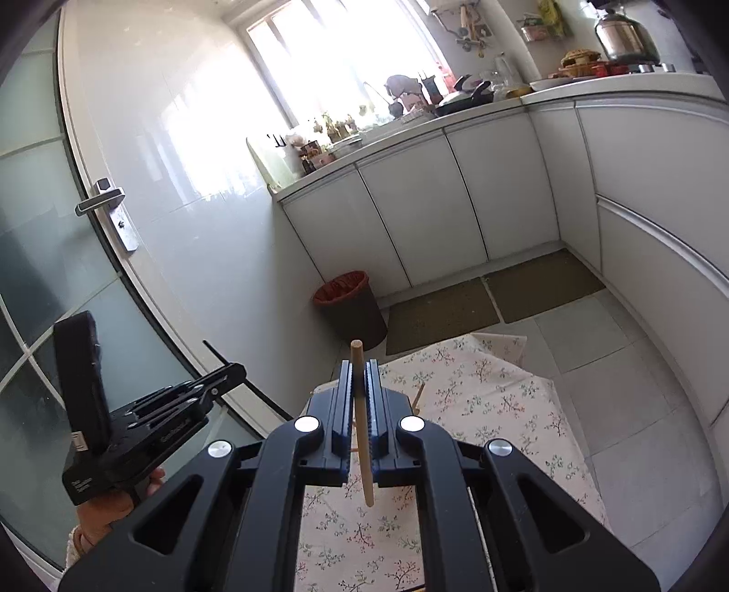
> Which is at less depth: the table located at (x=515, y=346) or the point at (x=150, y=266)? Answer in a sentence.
In the comparison between the table located at (x=515, y=346) and the point at (x=150, y=266), the closer to the camera is the point at (x=150, y=266).
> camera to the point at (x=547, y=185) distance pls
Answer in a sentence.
Along the camera's viewing axis, the point at (x=547, y=185) is 38.2 inches out.
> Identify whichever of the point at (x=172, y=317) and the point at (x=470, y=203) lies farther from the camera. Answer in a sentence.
Between the point at (x=470, y=203) and the point at (x=172, y=317), the one that lies farther from the camera is the point at (x=470, y=203).
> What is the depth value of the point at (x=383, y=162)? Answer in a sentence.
Measured from the camera, the point at (x=383, y=162) is 41.9 inches away.
